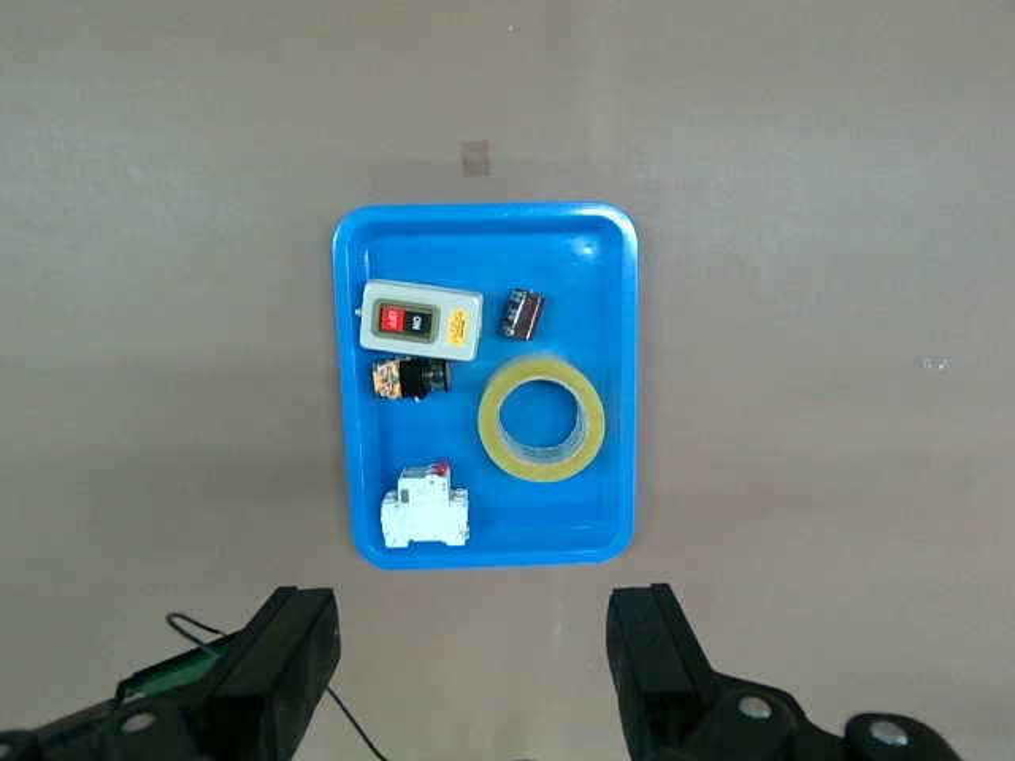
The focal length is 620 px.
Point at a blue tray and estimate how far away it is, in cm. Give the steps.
Position in the image: (573, 252)
Endpoints: (484, 205), (492, 565)
Size in the image = √((492 - 484)² + (565 - 205)²) = 360 px
Actual size ≈ 32.9 cm
Depth = focal length · actual size / size in the image = 620 · 32.9 / 360 = 56.7 cm
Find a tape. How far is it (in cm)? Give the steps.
Position in the image: (562, 460)
Endpoints: (478, 418), (605, 418)
Size in the image = 605 - 478 = 127 px
Actual size ≈ 11.1 cm
Depth = focal length · actual size / size in the image = 620 · 11.1 / 127 = 54.2 cm
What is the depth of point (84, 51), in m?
0.517
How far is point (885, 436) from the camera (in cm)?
60.2
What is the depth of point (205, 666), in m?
0.393
